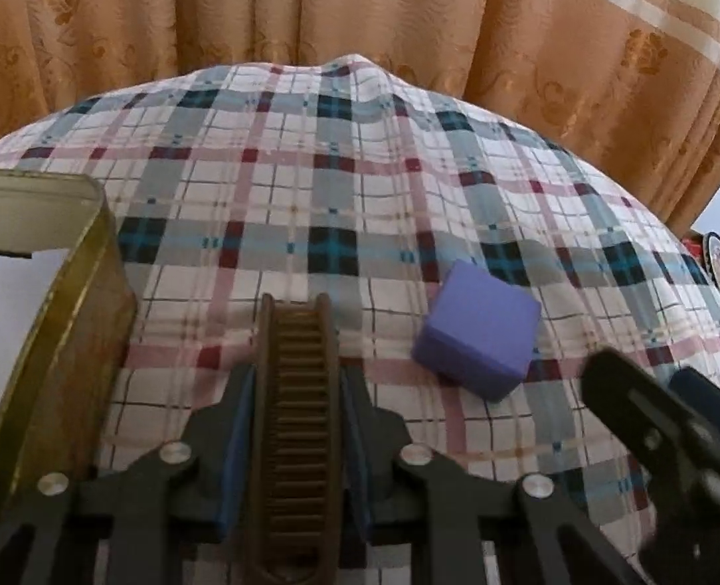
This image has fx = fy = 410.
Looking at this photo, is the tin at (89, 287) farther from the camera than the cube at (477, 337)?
Nope.
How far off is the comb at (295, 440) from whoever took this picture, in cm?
Approximately 10.1 centimeters.
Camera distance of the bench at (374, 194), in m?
Approximately 0.186 meters.
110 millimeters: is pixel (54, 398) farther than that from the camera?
Nope.
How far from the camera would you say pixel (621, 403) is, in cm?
Approximately 9.3 centimeters.
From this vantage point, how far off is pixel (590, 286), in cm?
Approximately 18.1 centimeters.
